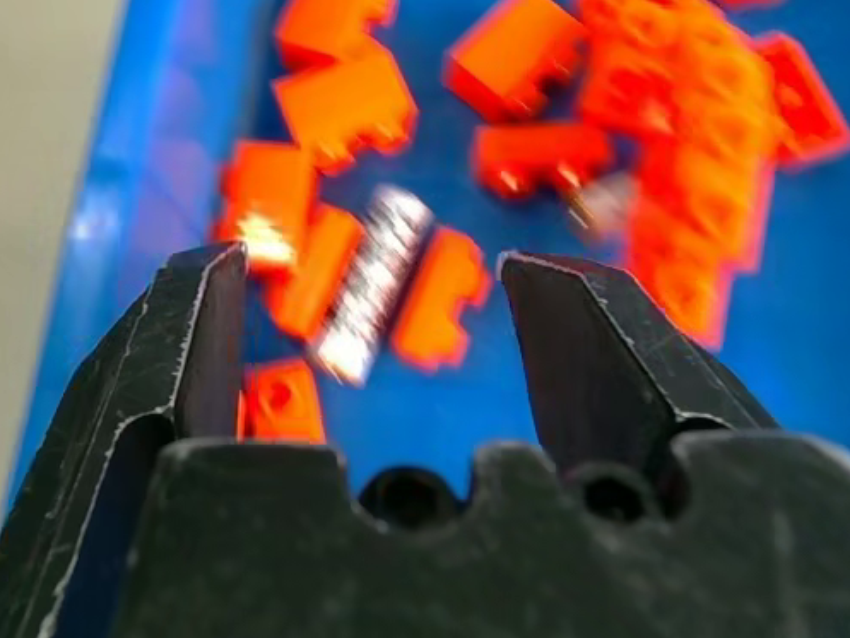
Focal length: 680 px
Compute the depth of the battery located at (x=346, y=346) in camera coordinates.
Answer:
5.8 inches
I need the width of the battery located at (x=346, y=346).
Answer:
0.5 inches
